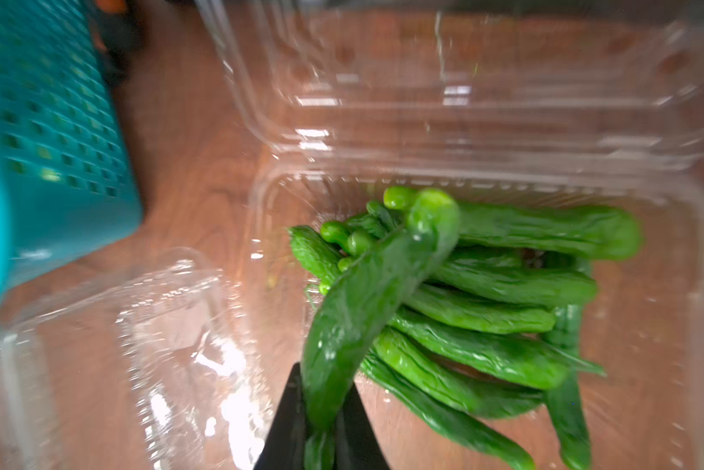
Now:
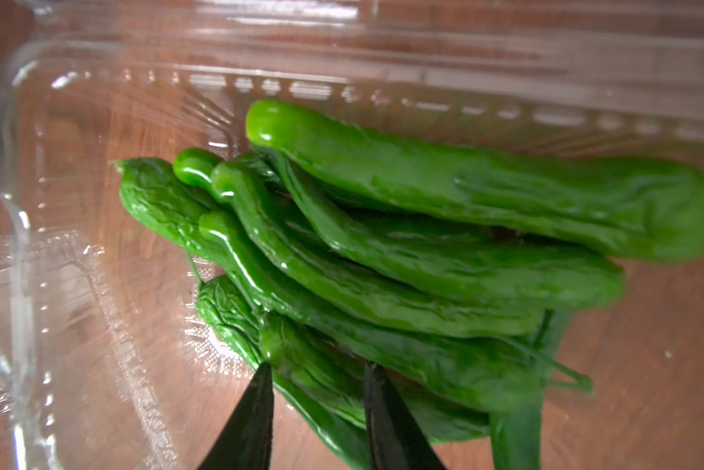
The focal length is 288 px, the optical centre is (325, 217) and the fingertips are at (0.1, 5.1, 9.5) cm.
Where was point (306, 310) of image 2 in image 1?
[405, 321]
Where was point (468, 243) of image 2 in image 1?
[505, 266]
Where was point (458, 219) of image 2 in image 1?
[499, 245]
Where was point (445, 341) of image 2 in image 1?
[499, 337]
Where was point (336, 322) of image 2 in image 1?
[427, 327]
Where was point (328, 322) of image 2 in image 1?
[421, 329]
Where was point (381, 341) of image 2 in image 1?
[458, 340]
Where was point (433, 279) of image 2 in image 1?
[488, 287]
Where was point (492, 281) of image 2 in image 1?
[523, 287]
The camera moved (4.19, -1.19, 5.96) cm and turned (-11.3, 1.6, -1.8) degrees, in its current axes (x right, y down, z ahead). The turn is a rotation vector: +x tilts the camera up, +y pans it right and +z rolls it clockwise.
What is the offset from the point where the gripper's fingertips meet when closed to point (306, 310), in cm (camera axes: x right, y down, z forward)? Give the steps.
Same point in image 1: (405, 321)
Lens distortion: small
Without the rotation = (405, 321) rotated by (11.3, -1.6, 1.8) degrees = (390, 262)
Disparity in x = 390 − 306 = 84 px
Pixels from centre = 390 − 325 = 65 px
Depth = (focal length × move right − pixels from centre × move ahead) / disparity = (288 × 4.19 − 65 × 5.96) / 84 = (1206.72 − 387.4) / 84 = 819.32 / 84 = 9.8 cm
Right of the camera ≈ -0.7 cm
Down from the camera ≈ 2.9 cm
From the fingertips = (right, down, depth) − fingertips = (-0.7, 2.9, 9.8) − (0.1, 5.1, 9.5) = (-0.8, -2.2, 0.3) cm
Is that point where the fingertips would close? maybe
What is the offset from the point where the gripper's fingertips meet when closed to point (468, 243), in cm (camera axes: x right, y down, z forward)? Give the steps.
Same point in image 1: (505, 266)
Lens distortion: small, but non-square pixels can throw off triangulation
Depth ≈ 8.6 cm
Right of the camera = (x − centre x) × depth / focal length = (468 − 325) × 8.6 / 288 = 4.3 cm
Down from the camera = (y − centre y) × depth / focal length = (243 − 217) × 8.6 / 288 = 0.8 cm
From the fingertips = (right, down, depth) − fingertips = (4.3, 0.8, 8.6) − (0.1, 5.1, 9.5) = (4.2, -4.3, -0.9) cm
Is that point where the fingertips would close? no
